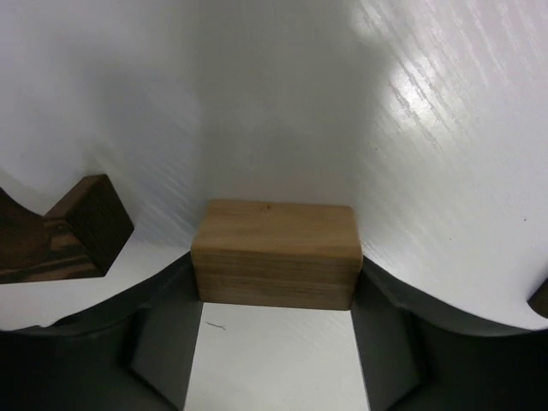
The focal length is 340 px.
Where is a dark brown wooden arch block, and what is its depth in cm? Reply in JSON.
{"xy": [77, 240], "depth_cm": 11.7}
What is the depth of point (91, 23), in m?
0.102
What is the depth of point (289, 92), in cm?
11.1
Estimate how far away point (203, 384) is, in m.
0.232
